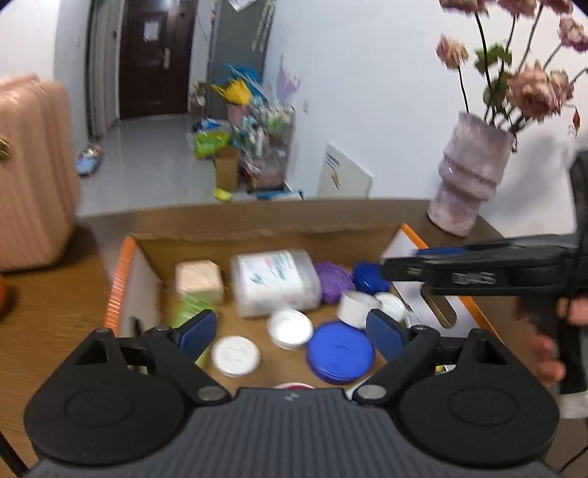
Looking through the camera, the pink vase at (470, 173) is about 41 centimeters away.
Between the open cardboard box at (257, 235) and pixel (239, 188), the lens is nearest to the open cardboard box at (257, 235).
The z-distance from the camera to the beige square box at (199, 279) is 26 centimeters.
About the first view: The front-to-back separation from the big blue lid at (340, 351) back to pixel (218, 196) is 166 centimeters.
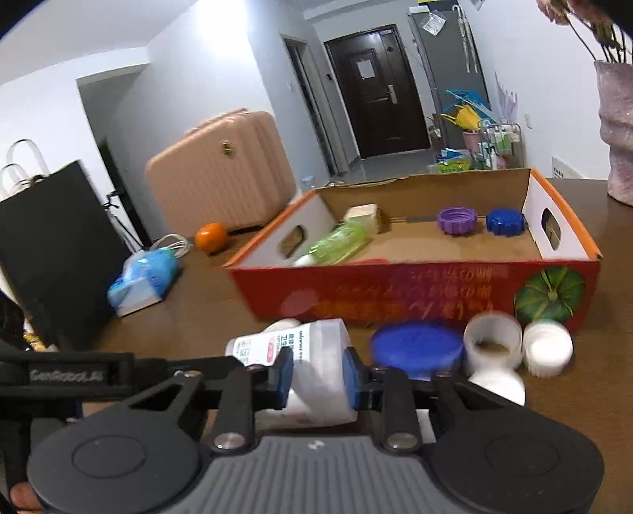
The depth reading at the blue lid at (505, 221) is 30 centimeters.
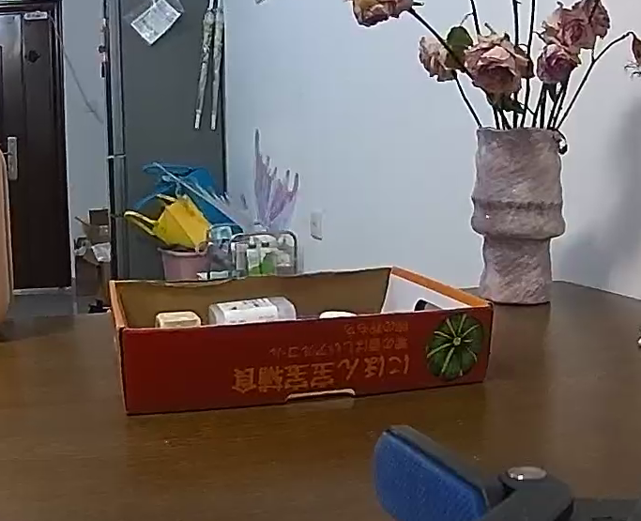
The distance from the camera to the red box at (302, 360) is 57 centimeters.
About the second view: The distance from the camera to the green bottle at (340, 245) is 36 centimeters.
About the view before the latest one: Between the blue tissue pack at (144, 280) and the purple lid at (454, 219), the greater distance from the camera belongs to the blue tissue pack.
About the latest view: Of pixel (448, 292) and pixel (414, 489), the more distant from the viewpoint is pixel (448, 292).
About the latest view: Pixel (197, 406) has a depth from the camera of 55 centimeters.
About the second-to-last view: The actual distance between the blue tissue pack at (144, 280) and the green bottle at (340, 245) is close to 33 centimeters.
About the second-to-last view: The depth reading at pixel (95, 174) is 203 centimeters.
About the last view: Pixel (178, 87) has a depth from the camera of 329 centimeters.
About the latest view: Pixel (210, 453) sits 47 centimeters from the camera.
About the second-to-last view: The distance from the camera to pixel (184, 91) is 247 centimeters.
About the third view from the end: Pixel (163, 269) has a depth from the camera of 28 centimeters.
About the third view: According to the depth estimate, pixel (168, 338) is 53 centimeters from the camera.
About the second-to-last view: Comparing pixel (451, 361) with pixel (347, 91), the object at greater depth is pixel (347, 91).
